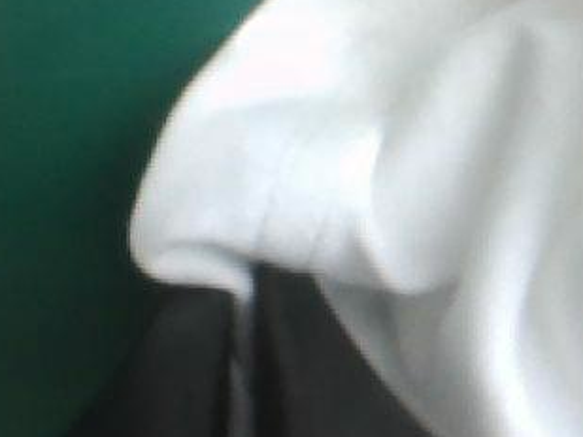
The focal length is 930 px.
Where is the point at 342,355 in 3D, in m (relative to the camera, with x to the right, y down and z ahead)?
(0.005, 0.013, 0.095)

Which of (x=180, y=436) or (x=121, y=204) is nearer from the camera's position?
(x=180, y=436)

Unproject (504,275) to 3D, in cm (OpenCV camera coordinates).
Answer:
(2.4, 0.6, 10.8)

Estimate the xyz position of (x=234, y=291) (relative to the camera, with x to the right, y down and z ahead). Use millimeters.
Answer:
(-7, 8, 109)

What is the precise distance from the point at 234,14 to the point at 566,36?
0.037 m

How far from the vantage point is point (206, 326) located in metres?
0.099

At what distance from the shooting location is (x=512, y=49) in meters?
0.103

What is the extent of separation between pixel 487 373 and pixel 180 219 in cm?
3.9

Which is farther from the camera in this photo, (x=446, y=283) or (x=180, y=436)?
(x=446, y=283)

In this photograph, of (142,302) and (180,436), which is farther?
(142,302)

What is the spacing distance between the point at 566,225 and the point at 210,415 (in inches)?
1.80

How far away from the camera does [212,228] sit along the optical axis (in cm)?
10.6

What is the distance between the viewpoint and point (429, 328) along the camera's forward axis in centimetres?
11.3

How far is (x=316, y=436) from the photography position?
0.081 m

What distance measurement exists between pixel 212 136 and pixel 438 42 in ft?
0.091

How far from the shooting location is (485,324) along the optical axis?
0.109 metres

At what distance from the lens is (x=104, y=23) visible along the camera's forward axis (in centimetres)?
10.2

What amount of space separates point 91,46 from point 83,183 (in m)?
0.017

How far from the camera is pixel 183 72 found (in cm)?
10.5

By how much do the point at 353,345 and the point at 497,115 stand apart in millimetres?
30

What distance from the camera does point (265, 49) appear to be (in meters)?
0.103
